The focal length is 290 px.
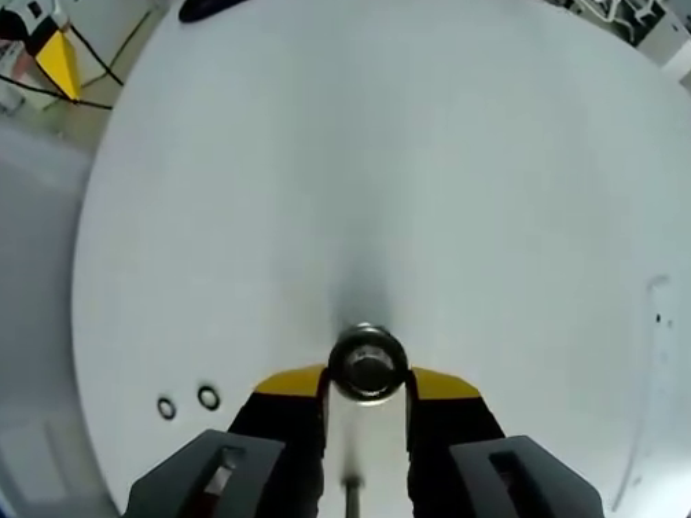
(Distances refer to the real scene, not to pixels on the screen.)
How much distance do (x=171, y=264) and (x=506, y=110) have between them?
298mm

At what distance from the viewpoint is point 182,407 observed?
0.170 m

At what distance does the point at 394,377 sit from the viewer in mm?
115

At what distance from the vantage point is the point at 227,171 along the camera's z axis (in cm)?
19.8

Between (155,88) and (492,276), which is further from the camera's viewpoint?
(155,88)

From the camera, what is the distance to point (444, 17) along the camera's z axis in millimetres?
225

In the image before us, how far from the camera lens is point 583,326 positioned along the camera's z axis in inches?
6.63

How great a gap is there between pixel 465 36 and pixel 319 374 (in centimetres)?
32.5

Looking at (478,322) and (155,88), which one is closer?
(478,322)

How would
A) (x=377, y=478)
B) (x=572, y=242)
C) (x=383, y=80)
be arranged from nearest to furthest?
1. (x=377, y=478)
2. (x=572, y=242)
3. (x=383, y=80)

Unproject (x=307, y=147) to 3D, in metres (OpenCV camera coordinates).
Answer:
(-0.028, -0.080, 0.198)

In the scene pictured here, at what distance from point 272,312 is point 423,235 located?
4.30 inches

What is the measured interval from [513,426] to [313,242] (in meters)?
0.195

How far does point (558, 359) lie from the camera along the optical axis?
0.543ft

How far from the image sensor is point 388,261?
7.20 inches

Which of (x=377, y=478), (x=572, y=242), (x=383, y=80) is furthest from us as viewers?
(x=383, y=80)

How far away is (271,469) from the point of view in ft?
0.161

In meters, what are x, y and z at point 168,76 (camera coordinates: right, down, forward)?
(-0.192, -0.190, 0.222)

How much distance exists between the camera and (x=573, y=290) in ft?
0.569

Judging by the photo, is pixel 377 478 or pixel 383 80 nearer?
pixel 377 478

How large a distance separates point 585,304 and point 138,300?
35.1 cm

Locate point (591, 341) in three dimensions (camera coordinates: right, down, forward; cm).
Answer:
(19.6, 7.0, 16.6)

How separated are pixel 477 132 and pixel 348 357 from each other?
0.624 ft
